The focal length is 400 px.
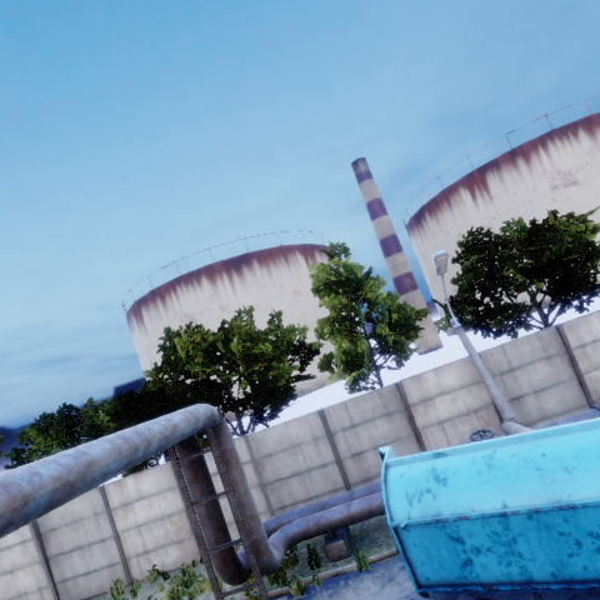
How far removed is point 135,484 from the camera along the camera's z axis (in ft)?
47.8

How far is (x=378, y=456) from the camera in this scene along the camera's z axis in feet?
44.4

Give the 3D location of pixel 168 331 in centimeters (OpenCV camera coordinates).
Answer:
(-580, 150, 1788)

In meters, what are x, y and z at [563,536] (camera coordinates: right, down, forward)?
(4.16, 3.76, 5.89)

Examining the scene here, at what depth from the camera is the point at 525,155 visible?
76.4 metres

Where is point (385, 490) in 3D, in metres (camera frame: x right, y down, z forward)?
(1.72, 3.83, 7.65)

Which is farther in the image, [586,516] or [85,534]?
[85,534]

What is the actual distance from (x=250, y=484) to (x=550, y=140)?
281 feet

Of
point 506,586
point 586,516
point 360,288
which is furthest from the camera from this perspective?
point 360,288

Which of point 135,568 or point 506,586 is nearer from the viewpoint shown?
point 506,586

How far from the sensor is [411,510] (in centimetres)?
715

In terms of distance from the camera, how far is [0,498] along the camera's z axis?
3670 mm

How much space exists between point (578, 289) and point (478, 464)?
1436 centimetres

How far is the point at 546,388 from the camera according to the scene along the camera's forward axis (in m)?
13.2

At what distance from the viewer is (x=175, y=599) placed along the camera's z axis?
11484 mm

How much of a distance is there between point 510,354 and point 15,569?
19.7 metres

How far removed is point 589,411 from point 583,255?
8.98 metres

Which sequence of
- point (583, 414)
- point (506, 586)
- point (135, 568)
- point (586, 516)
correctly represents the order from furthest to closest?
1. point (135, 568)
2. point (583, 414)
3. point (506, 586)
4. point (586, 516)

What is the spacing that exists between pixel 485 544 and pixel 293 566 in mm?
6695

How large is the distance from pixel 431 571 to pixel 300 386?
72.2 m

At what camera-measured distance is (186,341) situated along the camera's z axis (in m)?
16.0

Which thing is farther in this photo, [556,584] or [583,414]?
[583,414]

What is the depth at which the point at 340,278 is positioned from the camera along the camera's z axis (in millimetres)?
21574
